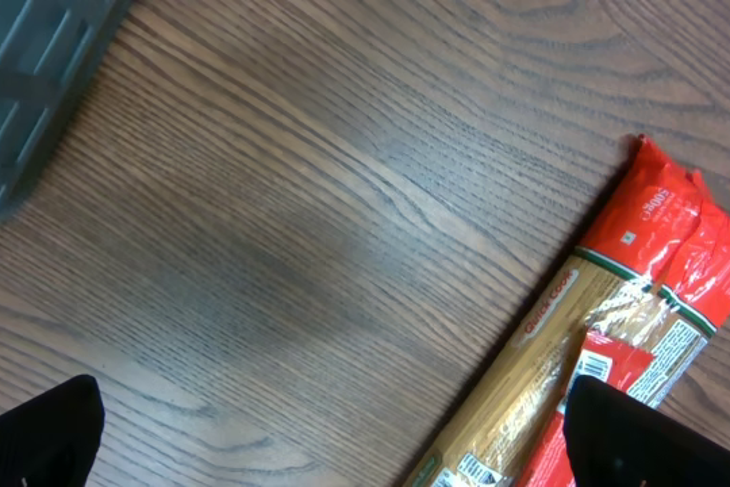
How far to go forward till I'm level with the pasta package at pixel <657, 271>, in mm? 112 millimetres in the pointing direction.
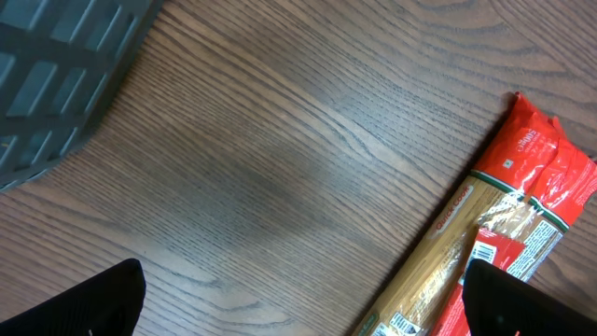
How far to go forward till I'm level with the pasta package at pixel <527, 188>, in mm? 111 millimetres in the pointing direction.
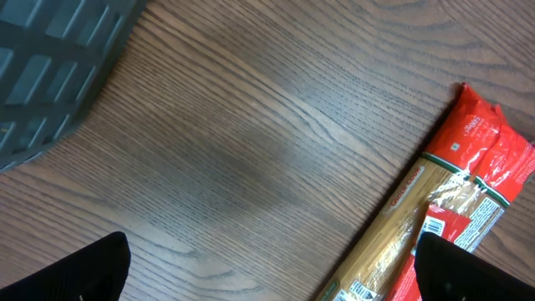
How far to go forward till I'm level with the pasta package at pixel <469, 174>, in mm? 109 millimetres in the pointing direction.
